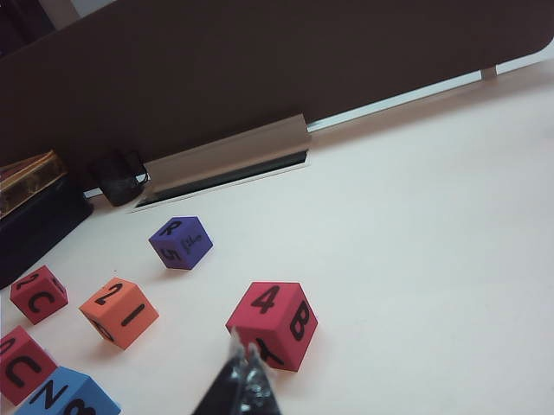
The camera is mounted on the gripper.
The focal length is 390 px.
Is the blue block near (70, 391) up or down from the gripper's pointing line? For pointing at the blue block near (70, 391), the required vertical shift in the gripper frame is down.
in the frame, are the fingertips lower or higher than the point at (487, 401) In the frame, the fingertips appear higher than the point at (487, 401).
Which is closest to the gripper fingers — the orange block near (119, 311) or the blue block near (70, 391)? The blue block — that one's closer.
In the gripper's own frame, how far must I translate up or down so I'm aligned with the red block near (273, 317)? The up/down move of the end effector in its own frame that lines it up with the red block near (273, 317) is 0.155 m down.
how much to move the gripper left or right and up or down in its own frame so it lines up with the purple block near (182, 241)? Move the gripper 0.127 m to the left and 0.221 m down.
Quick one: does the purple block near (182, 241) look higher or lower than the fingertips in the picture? In the picture, the purple block near (182, 241) appears higher than the fingertips.
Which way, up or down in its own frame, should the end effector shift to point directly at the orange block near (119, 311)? For pointing at the orange block near (119, 311), the required vertical shift in the tool frame is down.
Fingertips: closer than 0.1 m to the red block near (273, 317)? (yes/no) no
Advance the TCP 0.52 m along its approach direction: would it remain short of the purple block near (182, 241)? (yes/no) no
